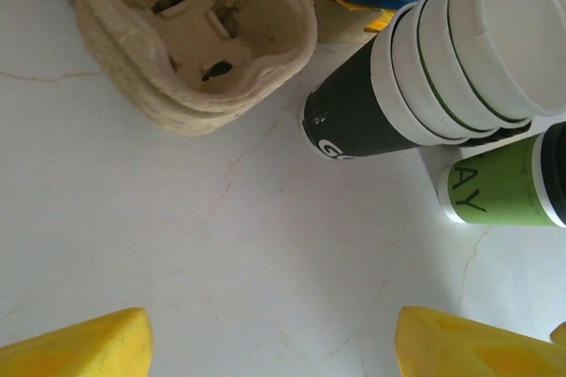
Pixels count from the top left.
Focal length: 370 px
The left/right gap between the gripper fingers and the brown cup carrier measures 4.4 centimetres left.
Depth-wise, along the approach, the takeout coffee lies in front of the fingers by 21.8 centimetres.
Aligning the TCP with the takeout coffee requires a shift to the right.
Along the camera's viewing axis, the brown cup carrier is 21.6 centimetres out.
